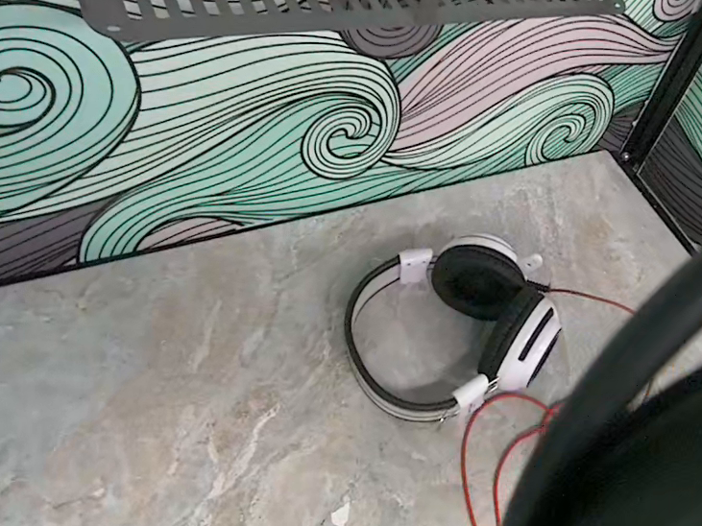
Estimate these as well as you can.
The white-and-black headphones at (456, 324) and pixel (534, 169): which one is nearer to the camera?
white-and-black headphones at (456, 324)
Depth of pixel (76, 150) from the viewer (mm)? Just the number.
638
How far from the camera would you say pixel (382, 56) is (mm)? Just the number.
676
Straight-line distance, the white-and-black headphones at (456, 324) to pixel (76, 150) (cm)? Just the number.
39.0
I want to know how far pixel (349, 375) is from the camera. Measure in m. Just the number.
0.659
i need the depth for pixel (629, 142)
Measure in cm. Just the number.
94.2
